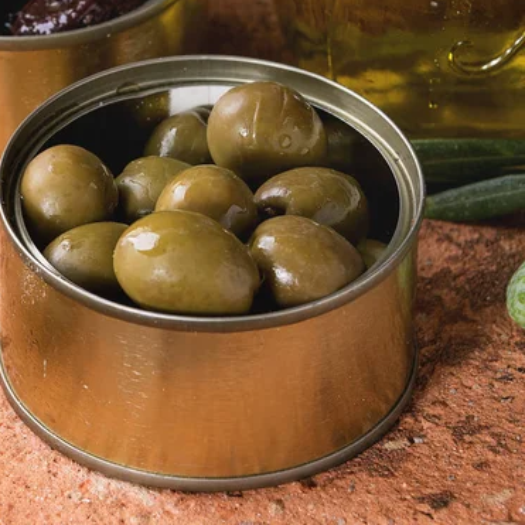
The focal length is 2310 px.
Is the black olive at column 74, row 6 nearer to the camera than the green olive at column 186, row 266, or the other way round?
Answer: The green olive.
Can you estimate how wide the green olive at column 186, row 266 actually is?
Answer: ~1.9 cm.
real length of the green olive at column 186, row 266?
Answer: ~2.8 cm.
